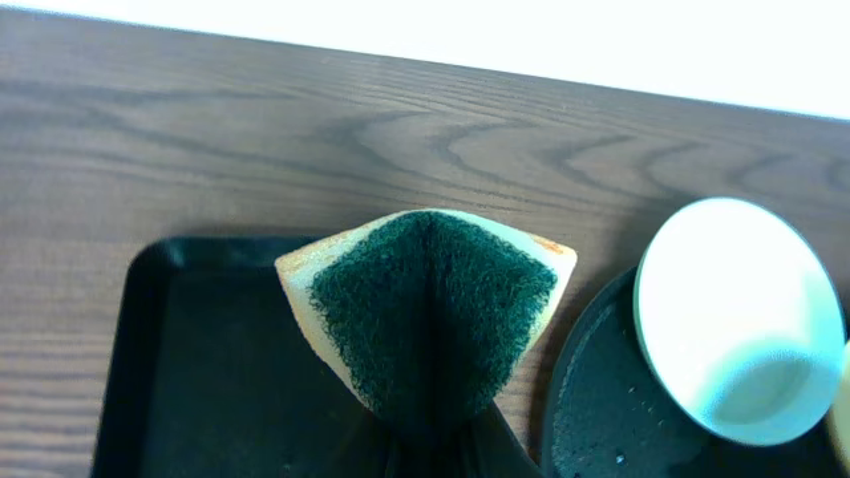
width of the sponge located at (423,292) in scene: 4 cm.
